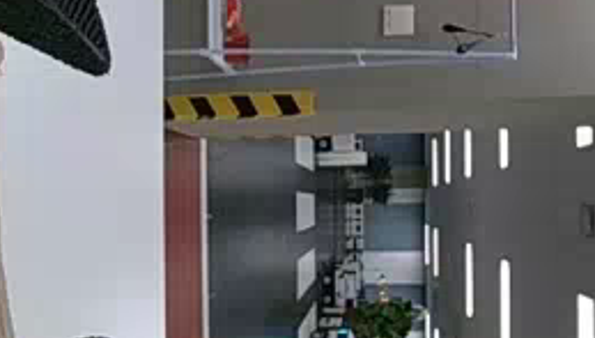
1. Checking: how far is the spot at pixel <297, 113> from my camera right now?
About 2210mm.
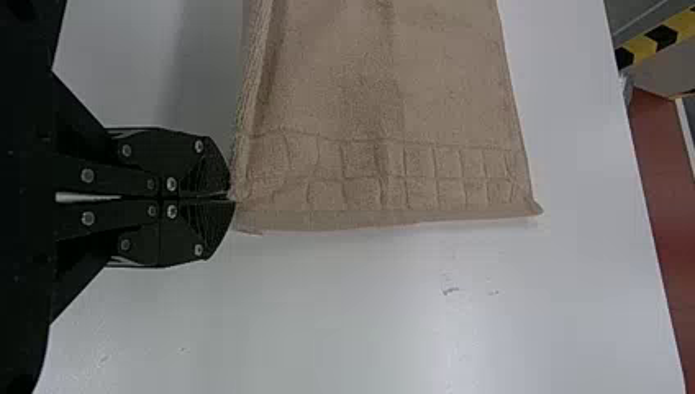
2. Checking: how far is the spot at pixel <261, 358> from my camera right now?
About 217mm.
